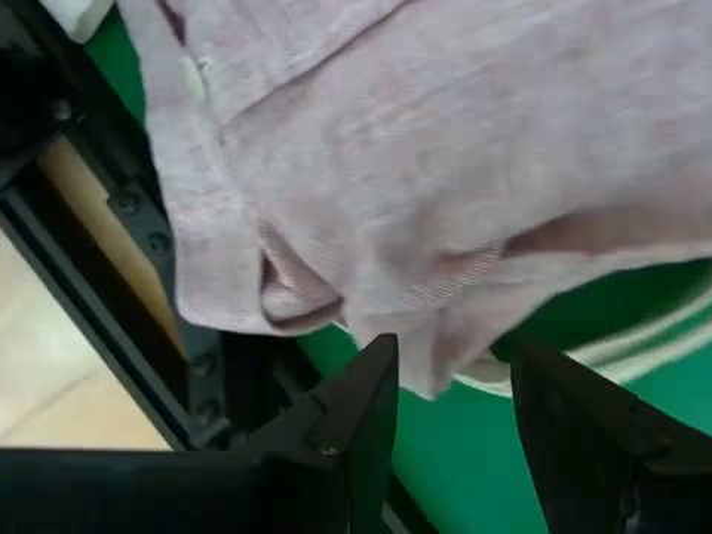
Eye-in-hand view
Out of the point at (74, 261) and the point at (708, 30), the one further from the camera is the point at (74, 261).
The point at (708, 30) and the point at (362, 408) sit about 5.0 in from each other.
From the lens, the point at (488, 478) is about 8.8 in away.
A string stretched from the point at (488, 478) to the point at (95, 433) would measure 8.1 in.
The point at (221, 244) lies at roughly 6.9 in from the camera.
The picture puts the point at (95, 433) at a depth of 10.5 in.
